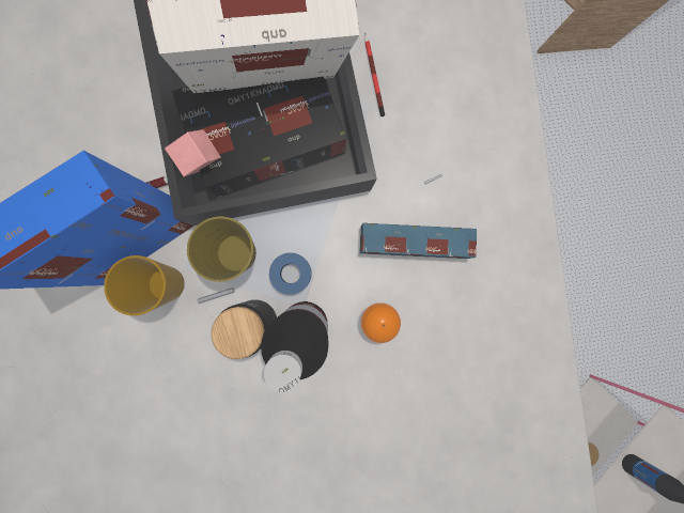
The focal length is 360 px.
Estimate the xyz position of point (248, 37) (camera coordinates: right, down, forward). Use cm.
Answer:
(-9.9, -23.1, 38.2)

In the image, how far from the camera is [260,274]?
0.595m

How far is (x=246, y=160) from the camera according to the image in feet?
1.766

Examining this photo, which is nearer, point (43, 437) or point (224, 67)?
point (224, 67)

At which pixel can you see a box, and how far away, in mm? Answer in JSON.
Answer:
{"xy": [418, 241], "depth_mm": 572}

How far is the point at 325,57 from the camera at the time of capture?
0.461 m

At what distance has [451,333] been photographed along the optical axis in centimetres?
60.4

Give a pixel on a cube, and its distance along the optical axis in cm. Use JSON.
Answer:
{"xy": [192, 152], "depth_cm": 49.4}

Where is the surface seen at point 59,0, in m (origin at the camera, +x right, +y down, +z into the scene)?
(-0.475, -0.430, 0.608)

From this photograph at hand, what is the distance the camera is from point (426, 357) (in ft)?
1.970

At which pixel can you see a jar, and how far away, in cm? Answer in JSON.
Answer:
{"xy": [242, 328], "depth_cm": 46.8}

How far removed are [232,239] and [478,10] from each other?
58.8 centimetres

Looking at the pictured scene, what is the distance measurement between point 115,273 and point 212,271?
0.414 ft

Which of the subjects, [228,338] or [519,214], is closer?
[228,338]

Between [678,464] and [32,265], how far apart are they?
67.10 inches

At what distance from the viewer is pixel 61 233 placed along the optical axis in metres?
0.374

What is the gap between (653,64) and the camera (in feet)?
5.112

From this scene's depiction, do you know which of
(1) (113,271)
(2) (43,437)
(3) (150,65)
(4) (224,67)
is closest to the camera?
(4) (224,67)

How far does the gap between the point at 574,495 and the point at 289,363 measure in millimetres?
608

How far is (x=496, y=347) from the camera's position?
1.989ft
